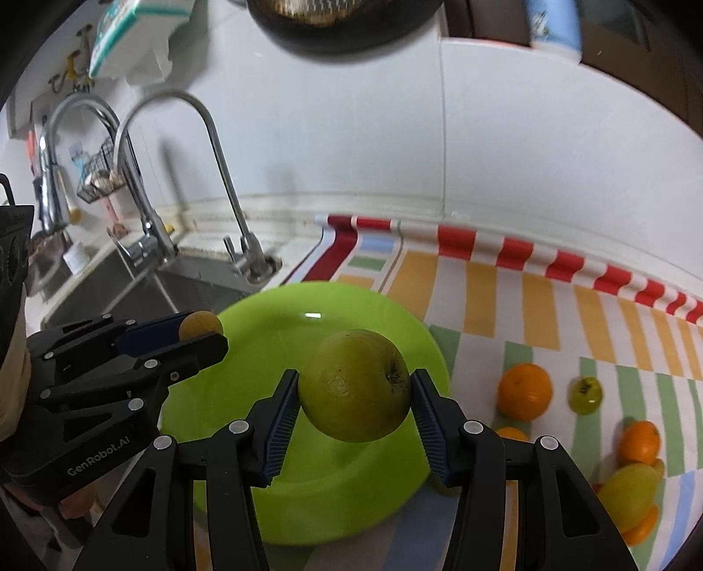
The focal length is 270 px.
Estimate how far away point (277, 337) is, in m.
0.232
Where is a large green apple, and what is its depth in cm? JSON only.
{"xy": [355, 384], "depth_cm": 9.4}
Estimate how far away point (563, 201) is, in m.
0.212
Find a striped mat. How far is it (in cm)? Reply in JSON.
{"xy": [549, 308], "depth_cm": 22.3}
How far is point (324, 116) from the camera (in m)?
0.258
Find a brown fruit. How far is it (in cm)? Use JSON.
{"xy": [200, 324], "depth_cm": 14.3}
